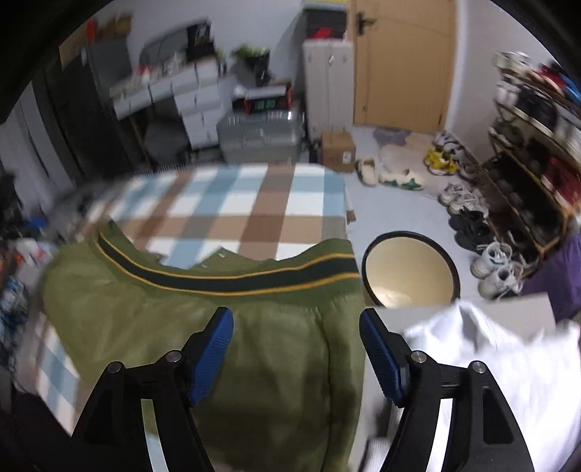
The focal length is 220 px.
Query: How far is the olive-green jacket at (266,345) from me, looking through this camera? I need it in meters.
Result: 0.176
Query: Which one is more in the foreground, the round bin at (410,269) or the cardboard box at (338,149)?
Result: round bin
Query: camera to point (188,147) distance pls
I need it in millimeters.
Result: 1372
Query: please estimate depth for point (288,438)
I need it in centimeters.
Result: 12.3
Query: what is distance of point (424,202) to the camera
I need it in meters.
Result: 0.969
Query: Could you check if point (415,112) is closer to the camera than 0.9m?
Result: nope
